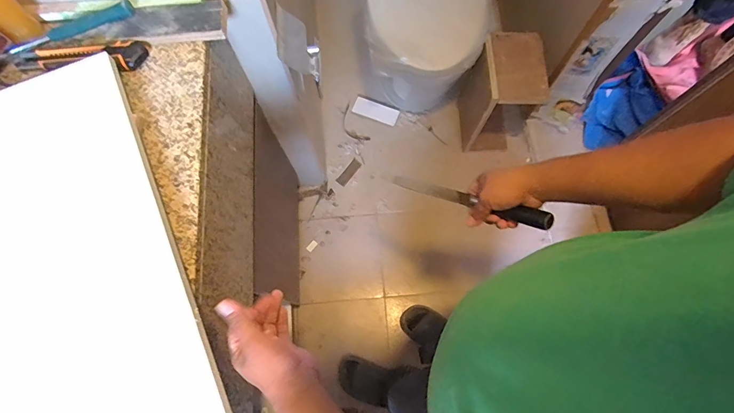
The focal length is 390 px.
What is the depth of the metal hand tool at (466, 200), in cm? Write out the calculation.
Edges: (392, 179), (553, 223)
Physical size parallel to the image plane ~ 26.9 cm
Size in the image = sqrt((553 - 392)**2 + (223 - 179)**2) = 167 px
Depth = focal length * physical size / size in the image = 390 * 26.9 / 167 = 62.8 cm
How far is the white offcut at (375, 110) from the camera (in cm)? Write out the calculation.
Edges: (353, 103), (398, 118)
Physical size parallel to the image plane ~ 18.8 cm
Size in the image = sqrt((398 - 353)**2 + (118 - 103)**2) = 47 px
Depth = focal length * physical size / size in the image = 390 * 18.8 / 47 = 156.0 cm
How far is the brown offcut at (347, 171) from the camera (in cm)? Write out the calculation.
Edges: (358, 160), (338, 184)
Physical size parallel to the image plane ~ 11.7 cm
Size in the image = sqrt((358 - 338)**2 + (184 - 160)**2) = 31 px
Depth = focal length * physical size / size in the image = 390 * 11.7 / 31 = 147.2 cm
